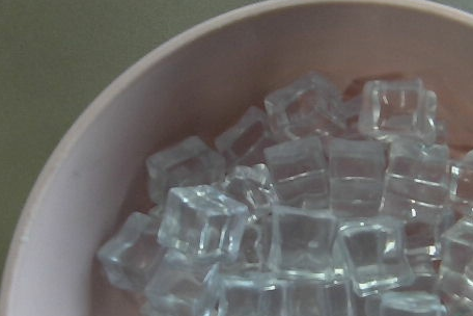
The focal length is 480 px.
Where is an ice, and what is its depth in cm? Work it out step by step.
Position in the image: (188, 163)
Opposite edges: (148, 181), (217, 152)
Size in pixels = sqrt((217 - 148)^2 + (181 - 152)^2) = 75 px
True size: about 2.9 cm
Distance = focal length * true size / size in pixels = 480 * 2.9 / 75 = 18.6 cm
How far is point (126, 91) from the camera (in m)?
0.140
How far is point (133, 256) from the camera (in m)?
0.179
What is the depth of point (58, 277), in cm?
15.3
